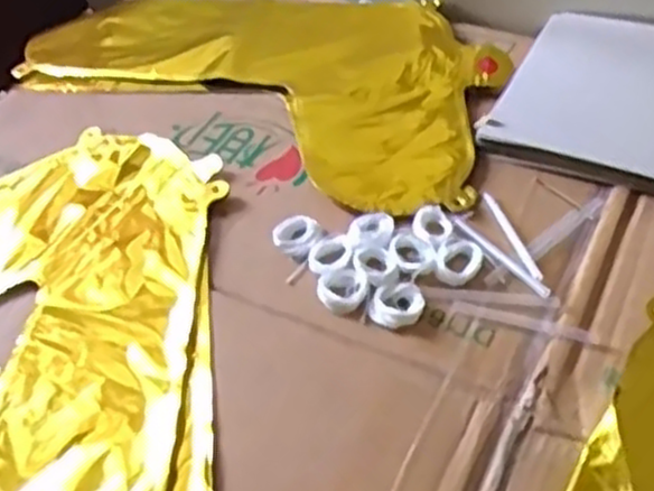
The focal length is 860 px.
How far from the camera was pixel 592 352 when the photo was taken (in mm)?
458

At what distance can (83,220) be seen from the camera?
566 mm

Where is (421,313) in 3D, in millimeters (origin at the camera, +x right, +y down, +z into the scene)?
(53, 38, 485)

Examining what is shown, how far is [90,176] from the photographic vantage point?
60.2 cm

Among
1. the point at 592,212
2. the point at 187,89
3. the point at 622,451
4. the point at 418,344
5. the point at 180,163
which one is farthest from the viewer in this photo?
the point at 187,89

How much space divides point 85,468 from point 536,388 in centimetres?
23.3

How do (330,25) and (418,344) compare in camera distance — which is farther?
(330,25)

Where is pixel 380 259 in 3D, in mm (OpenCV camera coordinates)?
(32, 8, 509)

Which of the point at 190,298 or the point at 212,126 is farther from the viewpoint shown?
the point at 212,126

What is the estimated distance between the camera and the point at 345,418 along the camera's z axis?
17.59 inches

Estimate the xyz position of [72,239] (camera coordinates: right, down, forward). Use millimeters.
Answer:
(-163, -5, 555)

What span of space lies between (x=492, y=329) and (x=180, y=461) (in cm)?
17.9

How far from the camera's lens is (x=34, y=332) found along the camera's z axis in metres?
0.51

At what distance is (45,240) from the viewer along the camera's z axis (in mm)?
561

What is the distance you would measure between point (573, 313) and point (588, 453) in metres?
0.09

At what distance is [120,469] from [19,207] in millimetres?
229

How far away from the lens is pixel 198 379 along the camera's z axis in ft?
1.53

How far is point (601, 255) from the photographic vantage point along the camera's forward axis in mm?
504

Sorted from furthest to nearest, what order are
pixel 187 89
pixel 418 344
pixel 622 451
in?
pixel 187 89, pixel 418 344, pixel 622 451

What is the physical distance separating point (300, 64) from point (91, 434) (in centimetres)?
33.8

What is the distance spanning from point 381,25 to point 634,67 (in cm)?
21.2

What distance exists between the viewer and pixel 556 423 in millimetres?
433
